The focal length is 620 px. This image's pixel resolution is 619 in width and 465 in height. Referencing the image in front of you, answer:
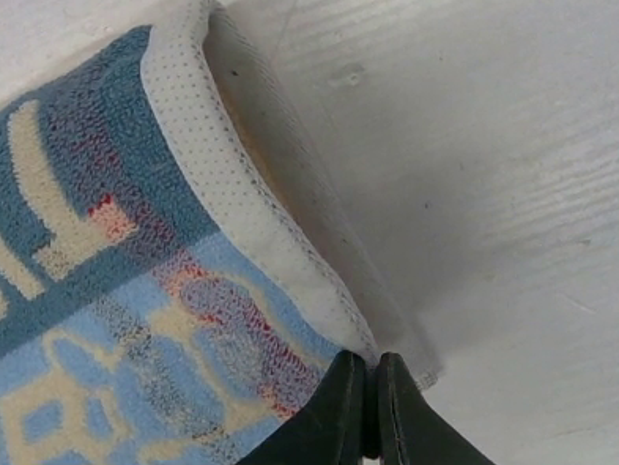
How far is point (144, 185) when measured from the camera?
0.510 ft

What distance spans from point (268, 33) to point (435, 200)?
0.200 ft

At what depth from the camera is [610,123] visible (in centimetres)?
15.3

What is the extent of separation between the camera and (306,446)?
87mm

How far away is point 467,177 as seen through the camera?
0.541 feet

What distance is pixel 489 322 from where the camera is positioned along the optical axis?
17.6cm

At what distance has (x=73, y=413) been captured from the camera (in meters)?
0.189

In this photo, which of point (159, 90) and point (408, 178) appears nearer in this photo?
point (159, 90)

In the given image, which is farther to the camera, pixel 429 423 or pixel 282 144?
pixel 282 144

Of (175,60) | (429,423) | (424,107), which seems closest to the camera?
(429,423)

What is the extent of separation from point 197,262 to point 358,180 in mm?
48

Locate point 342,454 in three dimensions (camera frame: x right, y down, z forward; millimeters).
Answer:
(4, 30, 83)

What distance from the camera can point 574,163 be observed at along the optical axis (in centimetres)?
15.8

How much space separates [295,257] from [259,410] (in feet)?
0.165

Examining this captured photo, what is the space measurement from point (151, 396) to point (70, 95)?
0.083 m

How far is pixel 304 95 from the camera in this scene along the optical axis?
0.550ft

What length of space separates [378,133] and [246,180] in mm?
44

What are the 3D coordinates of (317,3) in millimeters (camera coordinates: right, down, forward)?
(2, -56, 160)

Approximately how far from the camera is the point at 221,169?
0.463 feet

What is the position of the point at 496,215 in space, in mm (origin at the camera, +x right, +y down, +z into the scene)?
(51, -5, 166)

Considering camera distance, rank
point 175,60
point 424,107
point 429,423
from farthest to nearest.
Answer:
point 424,107 → point 175,60 → point 429,423

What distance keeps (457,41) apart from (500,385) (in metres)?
0.099

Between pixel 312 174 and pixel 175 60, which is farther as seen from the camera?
pixel 312 174
